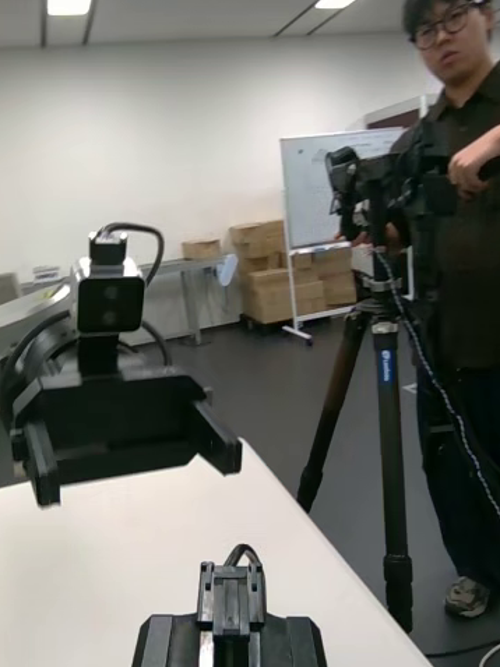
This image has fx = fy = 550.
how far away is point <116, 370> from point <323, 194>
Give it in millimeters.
Taking depth into account, point <323, 194> and point <116, 370> are 4627 mm apart.

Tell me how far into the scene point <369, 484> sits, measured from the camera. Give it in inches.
In camera coordinates, point <369, 484> has a depth of 96.3 in.

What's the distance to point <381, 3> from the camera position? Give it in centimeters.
The distance from the camera to point <381, 3> is 492.8 cm.

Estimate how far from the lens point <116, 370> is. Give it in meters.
The depth of point <116, 370> is 0.351 m.

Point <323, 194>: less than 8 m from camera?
Yep

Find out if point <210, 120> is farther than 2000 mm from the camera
Yep

